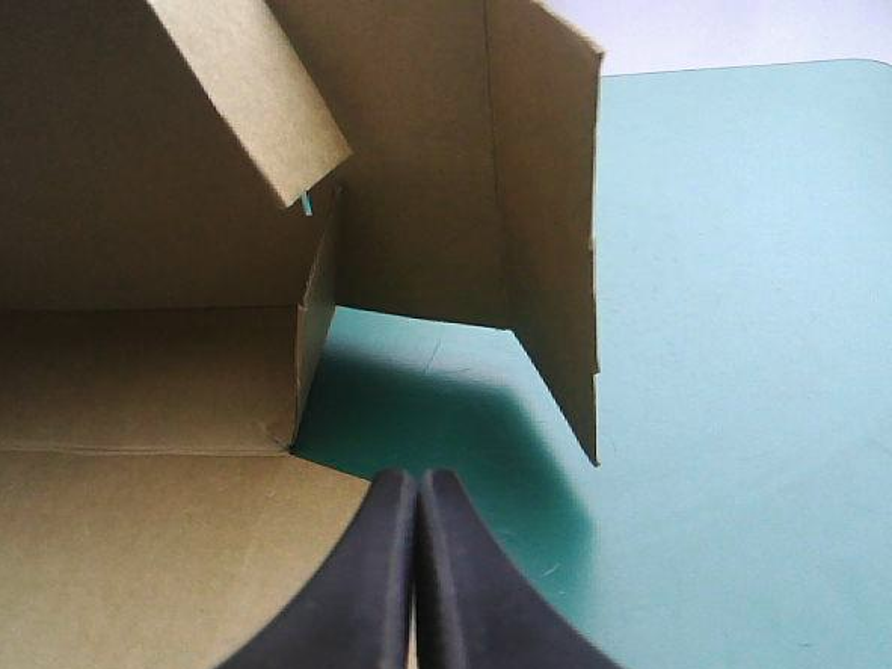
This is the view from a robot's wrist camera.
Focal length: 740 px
How far apart are the jaw tips and the box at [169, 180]?
1. 7.2 inches
2. 10.8 inches
3. 16.1 inches
2
